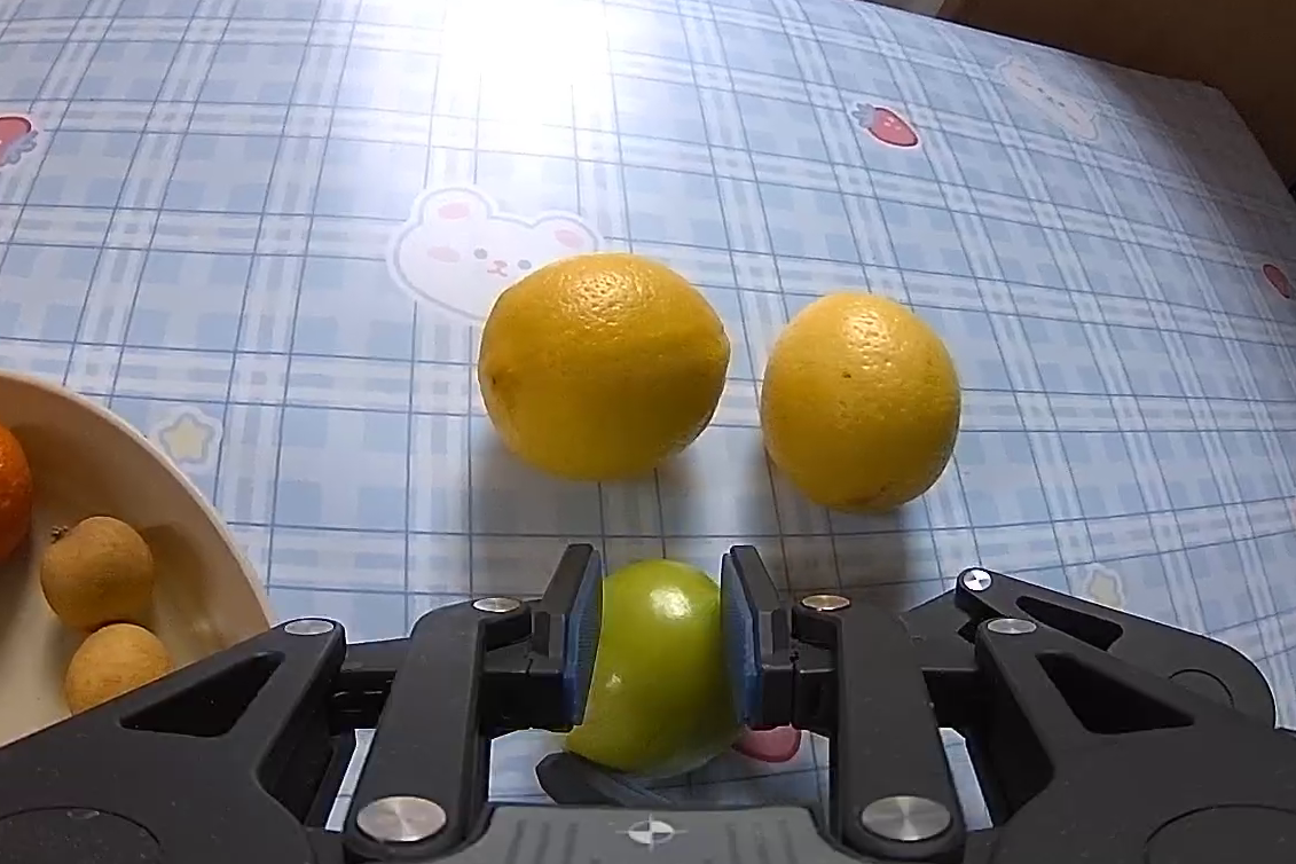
Question: Planning a pinch grasp: is the lemon at pixel [603, 355] narrower than the 10cm finger gap?
Answer: yes

